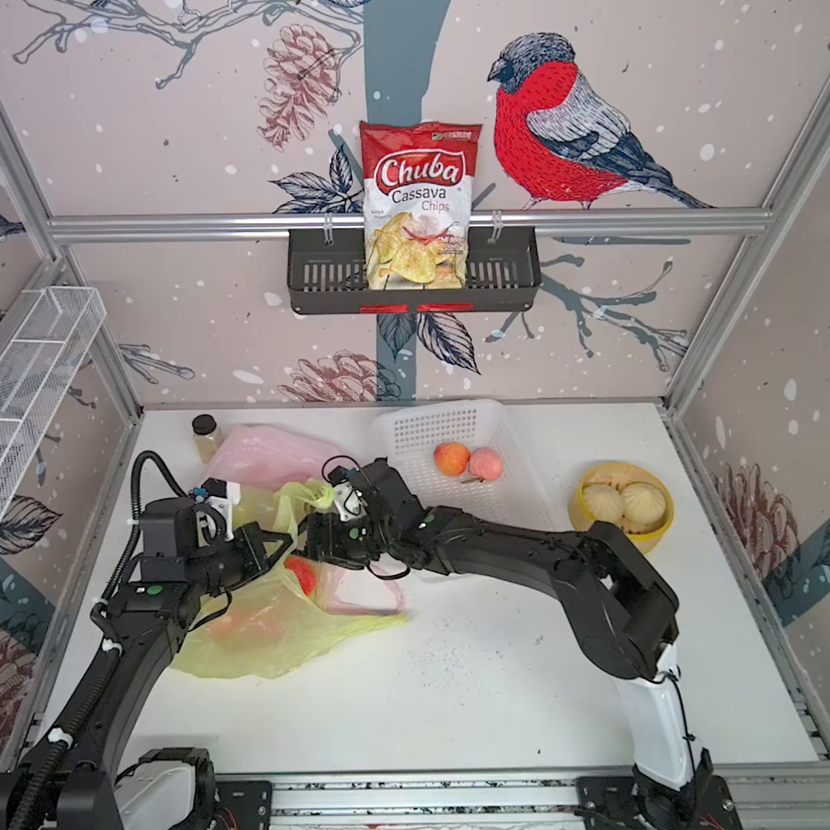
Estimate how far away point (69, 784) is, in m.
0.41
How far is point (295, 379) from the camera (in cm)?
123.6
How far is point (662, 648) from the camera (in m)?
0.57
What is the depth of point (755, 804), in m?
0.77
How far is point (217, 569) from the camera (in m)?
0.71
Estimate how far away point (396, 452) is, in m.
1.12
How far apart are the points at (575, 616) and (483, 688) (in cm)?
36.9
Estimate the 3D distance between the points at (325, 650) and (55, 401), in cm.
52.5
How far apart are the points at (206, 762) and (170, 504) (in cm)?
31.7
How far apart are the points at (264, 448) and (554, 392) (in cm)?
65.0
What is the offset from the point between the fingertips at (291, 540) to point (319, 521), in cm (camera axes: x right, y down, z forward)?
4.2, -2.8, -0.8
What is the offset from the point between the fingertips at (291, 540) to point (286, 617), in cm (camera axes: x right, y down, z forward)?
-0.3, 10.6, -2.2
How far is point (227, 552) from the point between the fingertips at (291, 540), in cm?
12.2
